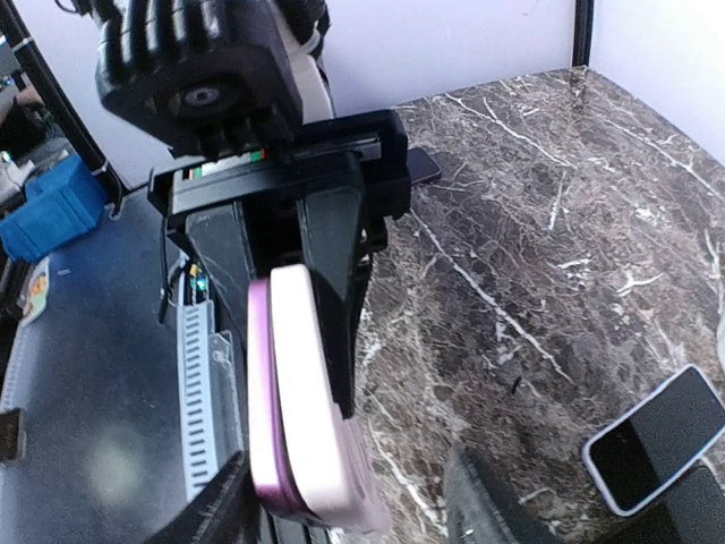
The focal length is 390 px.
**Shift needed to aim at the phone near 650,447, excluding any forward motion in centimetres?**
Needs 24.7 cm to the right and 14.3 cm down to point at the phone near 650,447.

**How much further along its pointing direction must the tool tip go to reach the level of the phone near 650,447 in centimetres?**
8.7 cm from the fingertips.

